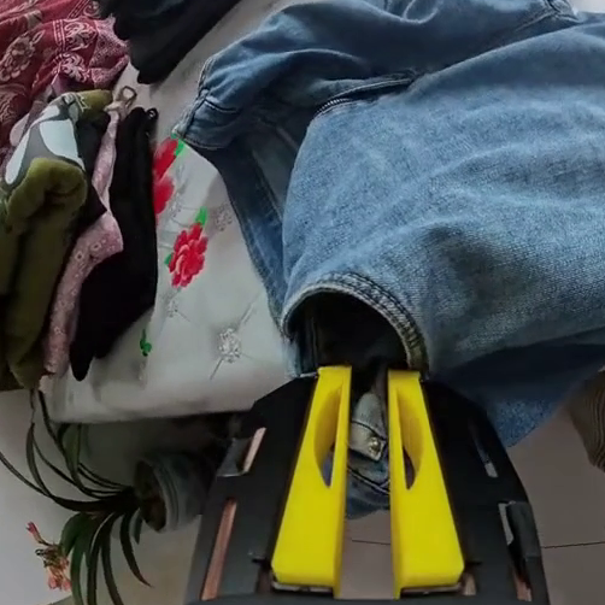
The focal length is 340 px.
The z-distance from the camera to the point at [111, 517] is 87.6 centimeters.
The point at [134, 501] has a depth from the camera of 96.2 centimeters.
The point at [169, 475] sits 98.3 centimeters from the camera.
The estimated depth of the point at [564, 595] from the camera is 62.6 centimeters.
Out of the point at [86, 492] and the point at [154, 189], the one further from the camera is the point at [86, 492].
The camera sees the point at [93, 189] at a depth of 34.2 centimeters.
